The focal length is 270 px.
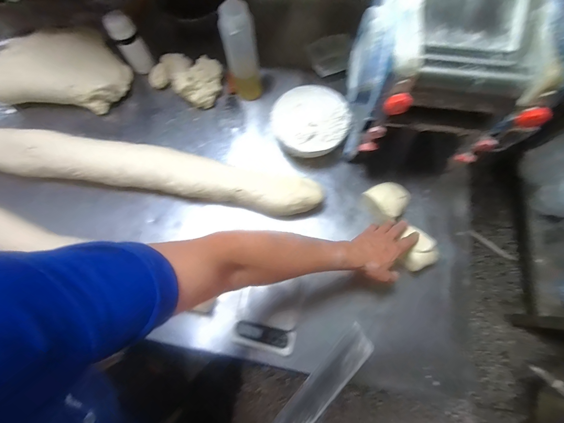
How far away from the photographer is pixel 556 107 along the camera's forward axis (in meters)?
1.36

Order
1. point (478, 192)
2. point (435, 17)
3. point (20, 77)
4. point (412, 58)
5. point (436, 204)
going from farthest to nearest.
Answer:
point (478, 192) > point (20, 77) > point (436, 204) > point (435, 17) > point (412, 58)

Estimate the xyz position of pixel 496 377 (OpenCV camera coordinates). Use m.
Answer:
(1.040, 0.807, 1.300)

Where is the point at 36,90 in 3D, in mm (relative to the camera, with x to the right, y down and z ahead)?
(-690, -341, 755)

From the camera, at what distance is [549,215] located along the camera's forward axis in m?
1.26

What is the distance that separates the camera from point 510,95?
429 millimetres

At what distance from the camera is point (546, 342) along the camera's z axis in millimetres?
1288

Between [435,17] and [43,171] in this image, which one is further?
[43,171]

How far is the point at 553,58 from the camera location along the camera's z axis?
389 mm

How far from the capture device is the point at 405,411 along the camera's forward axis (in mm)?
1266

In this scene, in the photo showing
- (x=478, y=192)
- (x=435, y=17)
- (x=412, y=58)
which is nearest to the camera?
(x=412, y=58)

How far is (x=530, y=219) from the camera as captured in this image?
1.31 metres

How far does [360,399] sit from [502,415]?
2.200 feet

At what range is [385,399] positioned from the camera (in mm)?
1270

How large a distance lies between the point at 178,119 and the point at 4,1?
63.0cm

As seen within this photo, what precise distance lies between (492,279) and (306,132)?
1403 mm

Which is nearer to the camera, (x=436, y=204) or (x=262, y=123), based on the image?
(x=436, y=204)

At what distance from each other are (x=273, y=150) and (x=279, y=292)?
378 mm

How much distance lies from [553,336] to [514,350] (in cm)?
18.2

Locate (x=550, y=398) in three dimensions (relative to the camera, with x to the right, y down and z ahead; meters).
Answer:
(1.137, 0.790, 1.134)

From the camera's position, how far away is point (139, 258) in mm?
234

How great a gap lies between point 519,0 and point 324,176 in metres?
0.46

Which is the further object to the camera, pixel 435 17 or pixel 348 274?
pixel 348 274
